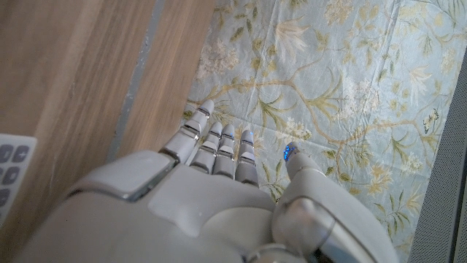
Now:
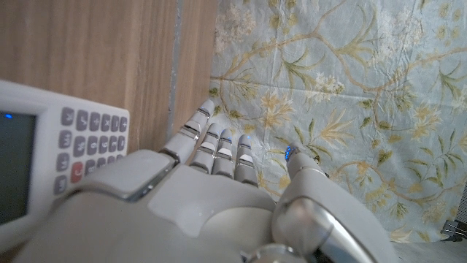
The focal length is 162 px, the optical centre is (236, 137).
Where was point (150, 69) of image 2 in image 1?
[91, 93]
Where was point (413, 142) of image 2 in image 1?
[369, 197]
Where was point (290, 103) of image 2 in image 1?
[261, 140]
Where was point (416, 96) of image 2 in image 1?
[372, 155]
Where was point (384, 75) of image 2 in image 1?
[346, 131]
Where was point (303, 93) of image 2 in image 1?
[274, 133]
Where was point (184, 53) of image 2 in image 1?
[149, 78]
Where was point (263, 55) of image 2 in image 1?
[241, 90]
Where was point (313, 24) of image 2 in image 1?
[289, 74]
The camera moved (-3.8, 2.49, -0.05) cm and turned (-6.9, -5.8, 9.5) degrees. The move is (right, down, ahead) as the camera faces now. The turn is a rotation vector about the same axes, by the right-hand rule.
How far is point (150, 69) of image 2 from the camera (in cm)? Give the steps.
In image 1: (91, 93)
Lens distortion: small, but non-square pixels can throw off triangulation
Estimated depth ~ 15.2 cm
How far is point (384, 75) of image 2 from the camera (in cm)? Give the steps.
In image 1: (346, 131)
Lens distortion: small, but non-square pixels can throw off triangulation
Estimated depth ~ 43.8 cm
